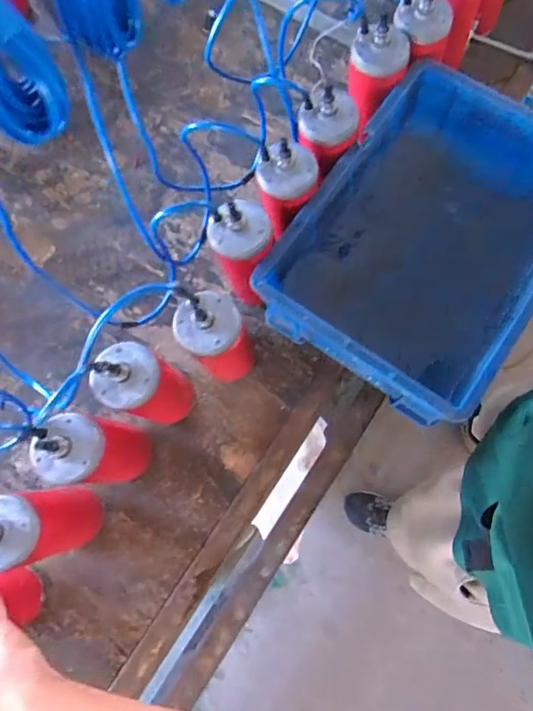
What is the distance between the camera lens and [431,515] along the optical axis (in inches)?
25.32

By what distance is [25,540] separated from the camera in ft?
1.593

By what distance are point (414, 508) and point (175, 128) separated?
28.25 inches

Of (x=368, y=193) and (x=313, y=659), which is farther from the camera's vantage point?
(x=313, y=659)

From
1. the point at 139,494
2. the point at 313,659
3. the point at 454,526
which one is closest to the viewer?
the point at 454,526

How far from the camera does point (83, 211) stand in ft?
2.503

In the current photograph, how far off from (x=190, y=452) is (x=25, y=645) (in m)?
0.283

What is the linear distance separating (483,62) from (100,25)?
62.8 centimetres

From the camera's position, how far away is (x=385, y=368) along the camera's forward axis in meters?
0.514

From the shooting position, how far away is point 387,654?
1256 millimetres

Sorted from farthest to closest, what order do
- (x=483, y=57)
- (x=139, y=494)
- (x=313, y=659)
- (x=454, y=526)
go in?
(x=313, y=659), (x=483, y=57), (x=139, y=494), (x=454, y=526)

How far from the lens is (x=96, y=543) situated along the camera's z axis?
65.1cm

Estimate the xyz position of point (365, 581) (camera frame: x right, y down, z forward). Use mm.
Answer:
(285, 639, 1308)

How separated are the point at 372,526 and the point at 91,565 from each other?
83.0 cm

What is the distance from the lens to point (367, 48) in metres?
0.581

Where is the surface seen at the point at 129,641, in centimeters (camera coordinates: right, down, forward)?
(-17.0, 36.0, 60.4)

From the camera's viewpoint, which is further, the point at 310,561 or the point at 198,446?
the point at 310,561

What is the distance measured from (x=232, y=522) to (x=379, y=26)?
0.652 m

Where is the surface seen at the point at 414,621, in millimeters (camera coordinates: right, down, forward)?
(415, 741, 1278)

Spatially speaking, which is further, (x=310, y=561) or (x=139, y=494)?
(x=310, y=561)

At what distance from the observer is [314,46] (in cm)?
81.1

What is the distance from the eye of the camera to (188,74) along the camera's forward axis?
796mm

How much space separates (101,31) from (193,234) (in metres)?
0.332
